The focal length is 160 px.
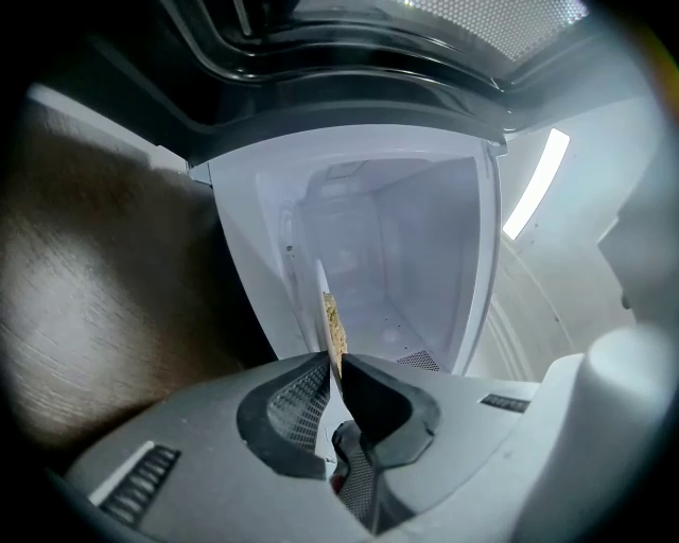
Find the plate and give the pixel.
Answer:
[323, 280]

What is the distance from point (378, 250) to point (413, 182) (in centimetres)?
19.7

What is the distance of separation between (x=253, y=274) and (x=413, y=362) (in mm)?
262

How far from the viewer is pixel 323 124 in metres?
0.068

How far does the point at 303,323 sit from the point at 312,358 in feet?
0.129

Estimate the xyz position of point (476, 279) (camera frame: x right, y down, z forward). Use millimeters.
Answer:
(143, 9, 137)

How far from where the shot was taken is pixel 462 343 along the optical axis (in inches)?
6.61

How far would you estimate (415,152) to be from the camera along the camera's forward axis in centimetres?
9.7

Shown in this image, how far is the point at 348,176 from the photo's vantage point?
0.263m

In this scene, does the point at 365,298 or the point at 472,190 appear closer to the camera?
the point at 472,190

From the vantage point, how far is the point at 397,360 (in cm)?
23.9

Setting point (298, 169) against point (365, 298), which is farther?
point (365, 298)

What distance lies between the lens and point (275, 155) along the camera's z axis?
78mm

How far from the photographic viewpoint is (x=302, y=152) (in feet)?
0.267

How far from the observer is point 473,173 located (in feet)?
0.344

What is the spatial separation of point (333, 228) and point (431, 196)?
228mm

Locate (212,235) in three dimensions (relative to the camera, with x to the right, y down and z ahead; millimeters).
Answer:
(-97, -27, 102)

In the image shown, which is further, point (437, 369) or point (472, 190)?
point (437, 369)
